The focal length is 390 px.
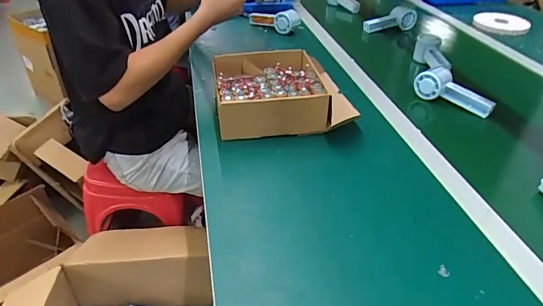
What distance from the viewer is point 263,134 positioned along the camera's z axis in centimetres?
66.5

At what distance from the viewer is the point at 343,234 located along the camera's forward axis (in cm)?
49.9

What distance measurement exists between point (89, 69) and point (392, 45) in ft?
2.838

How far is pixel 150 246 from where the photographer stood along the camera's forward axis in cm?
90.9

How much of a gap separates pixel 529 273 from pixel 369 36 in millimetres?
844

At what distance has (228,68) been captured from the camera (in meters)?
0.763

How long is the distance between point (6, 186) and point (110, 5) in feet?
3.069

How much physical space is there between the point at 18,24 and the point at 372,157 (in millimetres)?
2029

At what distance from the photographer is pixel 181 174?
921 millimetres

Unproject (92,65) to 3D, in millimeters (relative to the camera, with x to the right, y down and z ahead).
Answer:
(-310, -152, 678)

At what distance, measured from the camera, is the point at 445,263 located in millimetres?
462

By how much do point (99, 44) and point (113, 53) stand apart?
0.091ft

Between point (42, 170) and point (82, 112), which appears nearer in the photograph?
point (82, 112)

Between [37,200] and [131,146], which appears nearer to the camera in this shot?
[131,146]

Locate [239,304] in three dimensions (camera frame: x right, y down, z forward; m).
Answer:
(-0.034, 0.163, 0.422)

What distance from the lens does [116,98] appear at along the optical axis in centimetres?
70.6

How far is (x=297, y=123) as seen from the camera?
25.93 inches

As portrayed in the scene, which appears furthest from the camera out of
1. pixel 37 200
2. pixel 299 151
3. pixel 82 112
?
pixel 37 200

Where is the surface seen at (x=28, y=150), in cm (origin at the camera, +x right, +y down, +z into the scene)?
(-75.5, -0.9, 122.0)

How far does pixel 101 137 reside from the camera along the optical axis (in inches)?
35.60

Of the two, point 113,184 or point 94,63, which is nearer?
point 94,63

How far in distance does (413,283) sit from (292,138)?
0.307 metres

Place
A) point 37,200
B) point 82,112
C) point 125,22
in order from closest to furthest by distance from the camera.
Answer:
point 125,22, point 82,112, point 37,200
